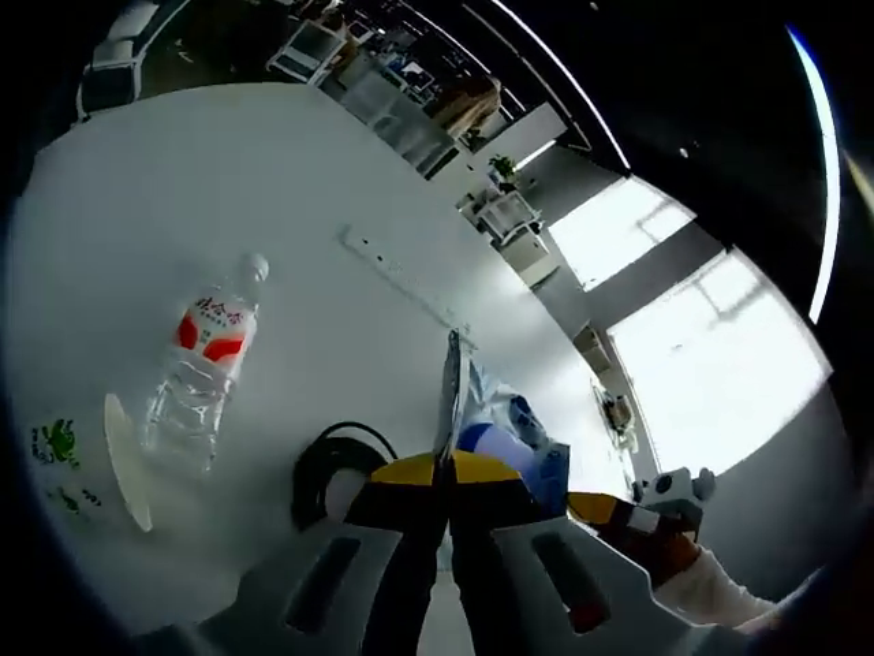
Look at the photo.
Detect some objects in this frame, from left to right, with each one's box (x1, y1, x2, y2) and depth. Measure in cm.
black cable coil: [291, 421, 397, 530], 18.6 cm
clear plastic ruler: [340, 226, 477, 350], 41.6 cm
white chair: [475, 191, 541, 243], 314.7 cm
green potted plant: [489, 156, 516, 193], 327.8 cm

